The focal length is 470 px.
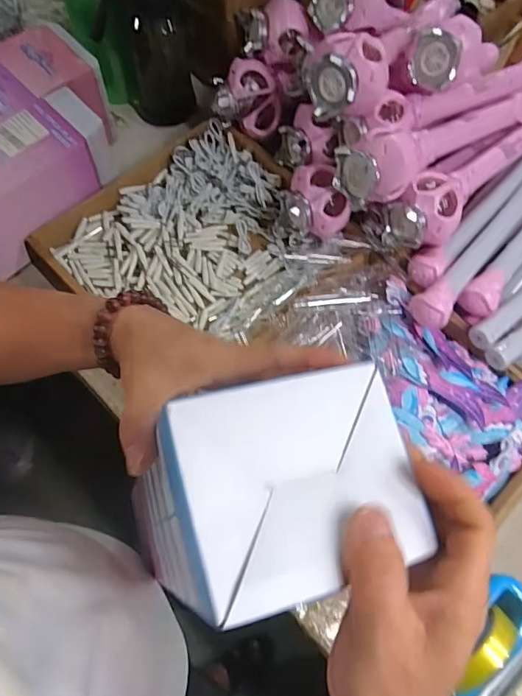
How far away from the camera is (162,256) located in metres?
0.742

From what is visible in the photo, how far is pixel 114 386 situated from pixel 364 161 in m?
0.442

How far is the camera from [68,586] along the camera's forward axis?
0.302 metres

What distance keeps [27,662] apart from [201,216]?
2.162 ft

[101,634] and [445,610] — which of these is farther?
[101,634]

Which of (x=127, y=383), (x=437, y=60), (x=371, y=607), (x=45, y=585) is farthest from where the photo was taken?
(x=437, y=60)

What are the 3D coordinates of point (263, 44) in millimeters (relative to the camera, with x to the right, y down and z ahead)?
(4, -455, 754)

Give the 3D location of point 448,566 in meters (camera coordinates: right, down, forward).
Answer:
(0.084, 0.099, 0.204)

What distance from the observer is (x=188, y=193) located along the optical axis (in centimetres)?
81.1

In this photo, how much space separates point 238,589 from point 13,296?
258 mm

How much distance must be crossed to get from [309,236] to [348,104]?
0.182 metres

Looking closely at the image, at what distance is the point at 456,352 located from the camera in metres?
0.668

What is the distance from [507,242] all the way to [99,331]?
0.632 metres

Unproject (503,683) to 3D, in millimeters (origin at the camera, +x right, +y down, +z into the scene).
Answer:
(252, 350, 465)

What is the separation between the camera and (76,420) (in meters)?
1.169

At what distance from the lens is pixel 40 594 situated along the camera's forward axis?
0.281 metres

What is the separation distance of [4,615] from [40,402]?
978 millimetres

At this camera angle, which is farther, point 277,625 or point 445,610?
point 277,625

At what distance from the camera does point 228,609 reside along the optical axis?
180mm

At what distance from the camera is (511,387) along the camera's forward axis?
2.121ft

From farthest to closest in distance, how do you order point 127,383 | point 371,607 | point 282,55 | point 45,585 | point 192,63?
point 192,63 → point 282,55 → point 45,585 → point 127,383 → point 371,607

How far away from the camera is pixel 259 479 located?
0.690ft
